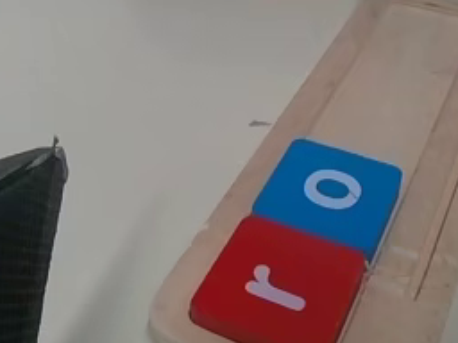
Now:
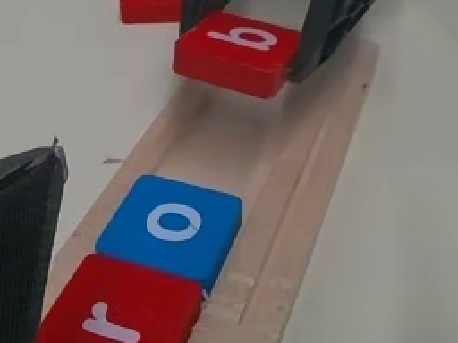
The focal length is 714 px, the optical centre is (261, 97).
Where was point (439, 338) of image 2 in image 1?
out of view
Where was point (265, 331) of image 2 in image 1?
[432, 308]
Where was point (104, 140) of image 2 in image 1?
[252, 106]
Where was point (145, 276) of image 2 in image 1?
[308, 241]
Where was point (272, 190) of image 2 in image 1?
[430, 162]
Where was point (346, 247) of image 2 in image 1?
out of view
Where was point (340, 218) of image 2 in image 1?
out of view
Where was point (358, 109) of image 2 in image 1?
out of view
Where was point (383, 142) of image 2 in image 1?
out of view
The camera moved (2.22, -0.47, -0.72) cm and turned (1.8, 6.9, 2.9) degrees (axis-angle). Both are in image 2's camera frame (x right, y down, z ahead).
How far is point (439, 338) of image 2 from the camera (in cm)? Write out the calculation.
Match in image 1: out of view, so can't triangulate
Estimated depth ~ 18.6 cm
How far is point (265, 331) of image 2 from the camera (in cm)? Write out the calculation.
Match in image 1: (432, 308)
Lens distortion: small
Corrected for the turn = (432, 308) rotated by (-1.8, -6.9, -2.9) degrees = (355, 321)
Shift in x = 355 - 265 = 90 px
Pixels from centre = 355 - 261 = 94 px
Depth = (focal length * move right - pixels from centre * move ahead) / shift = (714 * 2.22 - 94 * (-0.72)) / 90 = (1585.08 - (-67.68)) / 90 = 1652.76 / 90 = 18.4 cm
